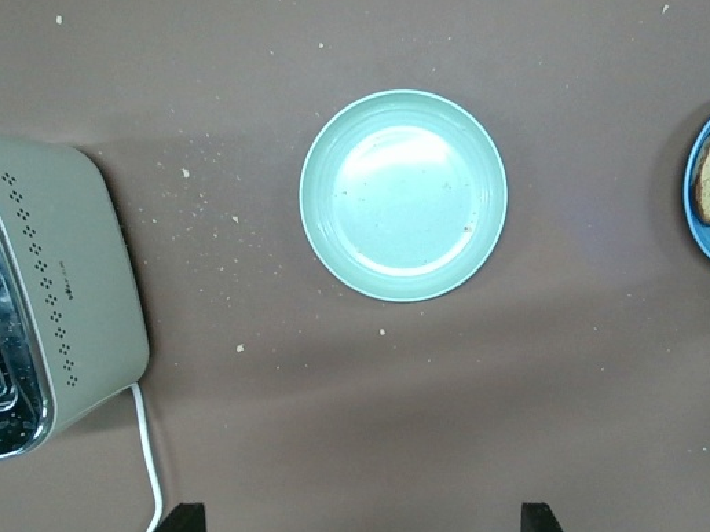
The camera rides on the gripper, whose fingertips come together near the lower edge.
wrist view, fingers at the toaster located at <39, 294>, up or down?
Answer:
up
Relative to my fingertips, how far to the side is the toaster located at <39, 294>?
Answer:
left 10.1in
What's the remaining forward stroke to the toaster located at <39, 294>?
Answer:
9.2in
